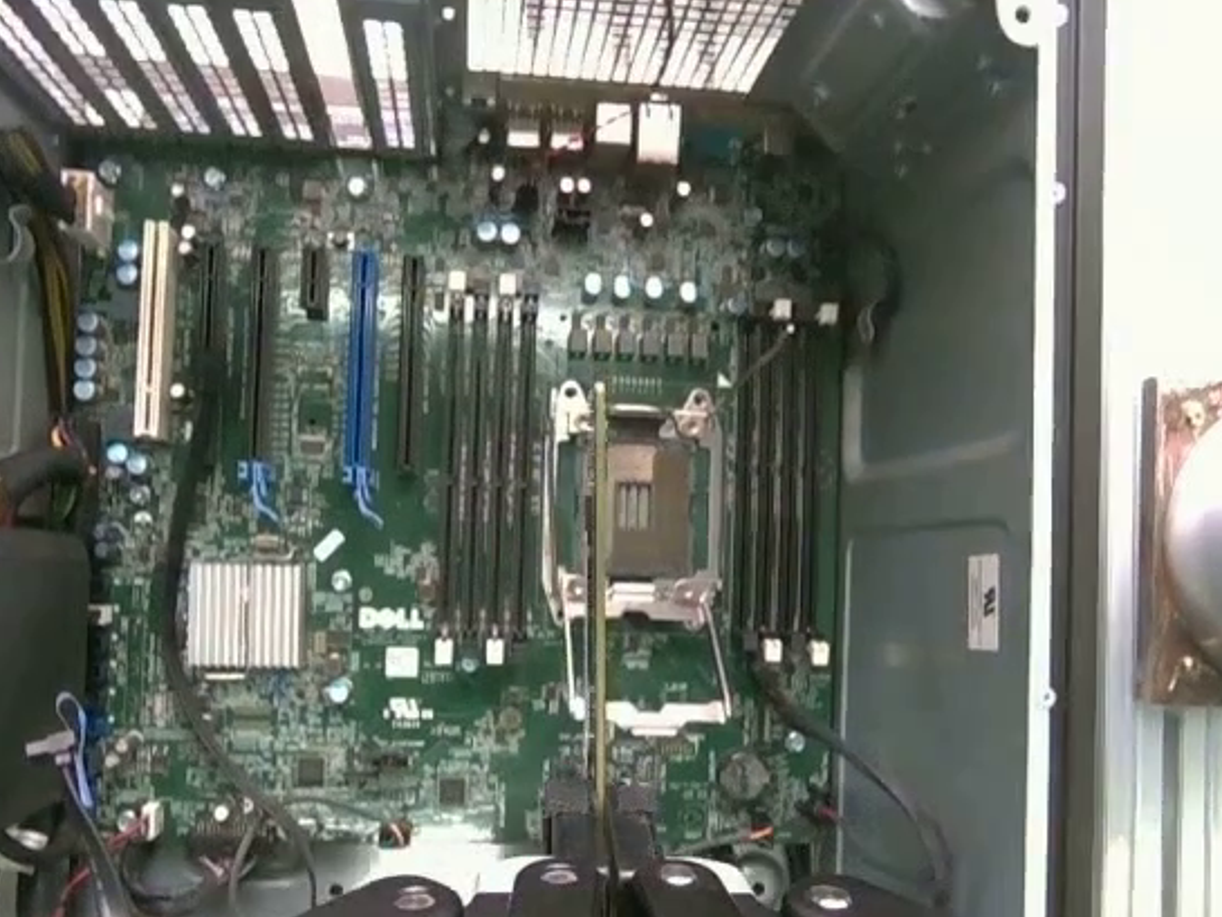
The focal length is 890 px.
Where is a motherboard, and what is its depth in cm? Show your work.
Pixel: (427, 330)
Opposite edges: (457, 155), (457, 844)
Size in pixels = 844 − 155 = 689 px
Actual size ≈ 29.1 cm
Distance = focal length × actual size / size in pixels = 890 × 29.1 / 689 = 37.6 cm
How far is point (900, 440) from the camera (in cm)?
34.3
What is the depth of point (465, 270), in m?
0.373
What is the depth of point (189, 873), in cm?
35.8
